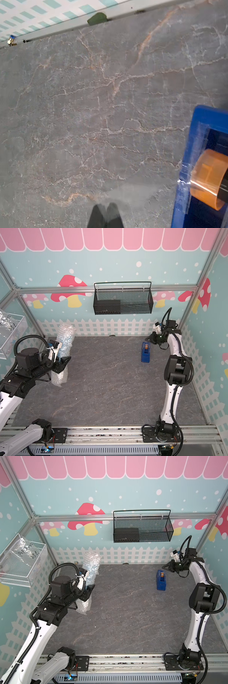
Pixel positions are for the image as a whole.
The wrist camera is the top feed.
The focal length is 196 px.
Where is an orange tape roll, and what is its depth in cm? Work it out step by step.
Position in the image: (212, 181)
Opposite edges: (203, 201), (219, 152)
Size in the image = √((219 - 203)² + (201 - 152)²) = 52 px
Real size ≈ 3.7 cm
Depth = focal length · real size / size in the image = 196 · 3.7 / 52 = 13.9 cm
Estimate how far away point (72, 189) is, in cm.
35.3
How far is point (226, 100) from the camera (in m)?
0.205
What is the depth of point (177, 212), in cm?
17.0
